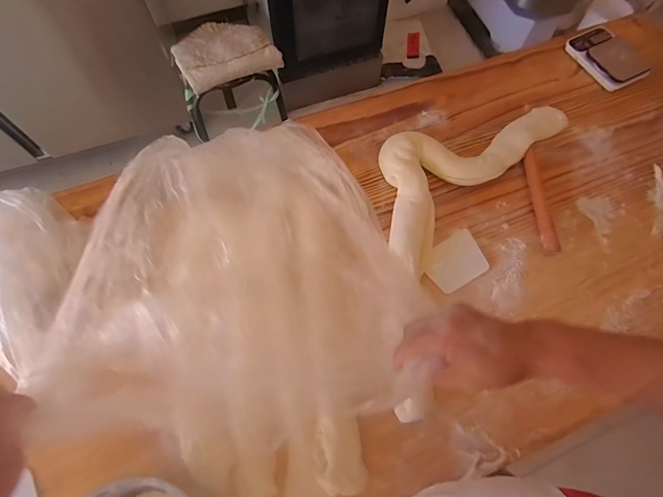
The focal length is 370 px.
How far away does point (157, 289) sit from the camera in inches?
15.07

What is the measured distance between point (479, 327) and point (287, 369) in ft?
1.246

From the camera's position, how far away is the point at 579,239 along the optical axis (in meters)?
0.709

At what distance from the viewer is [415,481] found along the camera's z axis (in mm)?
578

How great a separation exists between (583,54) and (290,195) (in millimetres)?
772

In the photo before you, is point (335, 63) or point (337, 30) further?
point (335, 63)

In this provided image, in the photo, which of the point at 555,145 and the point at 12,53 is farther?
the point at 12,53

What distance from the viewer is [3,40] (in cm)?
144.7

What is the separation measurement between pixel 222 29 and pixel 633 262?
4.383 feet

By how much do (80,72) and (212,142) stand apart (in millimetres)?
1598

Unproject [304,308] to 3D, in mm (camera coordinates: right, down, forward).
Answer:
(-47, 103, 632)

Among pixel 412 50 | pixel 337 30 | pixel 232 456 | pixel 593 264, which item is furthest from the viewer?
pixel 412 50

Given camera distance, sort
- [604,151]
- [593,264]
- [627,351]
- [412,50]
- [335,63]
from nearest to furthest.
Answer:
[627,351]
[593,264]
[604,151]
[335,63]
[412,50]

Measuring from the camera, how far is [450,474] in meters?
0.579

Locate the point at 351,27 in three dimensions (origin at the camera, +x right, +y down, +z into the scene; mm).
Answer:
(75, -842, 1393)

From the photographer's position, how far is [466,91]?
0.888 meters

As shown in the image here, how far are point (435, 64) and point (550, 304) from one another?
4.718 ft

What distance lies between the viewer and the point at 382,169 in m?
0.793

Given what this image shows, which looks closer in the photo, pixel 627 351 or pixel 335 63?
pixel 627 351

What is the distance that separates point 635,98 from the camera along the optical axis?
2.580ft

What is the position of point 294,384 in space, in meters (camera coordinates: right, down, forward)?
(-0.062, 0.228, 0.611)

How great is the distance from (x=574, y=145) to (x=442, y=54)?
119.2 centimetres

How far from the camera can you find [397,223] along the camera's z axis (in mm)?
719
